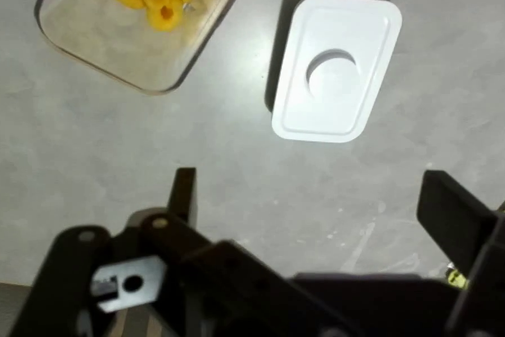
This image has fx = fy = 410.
To reach the white lid from the image centre, should the gripper move towards or away from the image's left edge?
away from
If a camera's view just spans the round button at (332, 73), would the white lid at that same distance fit inside it too?
no
When grasped by the same hand, would the white lid stick out less far from the fingers than the round button at (332, 73)?
no
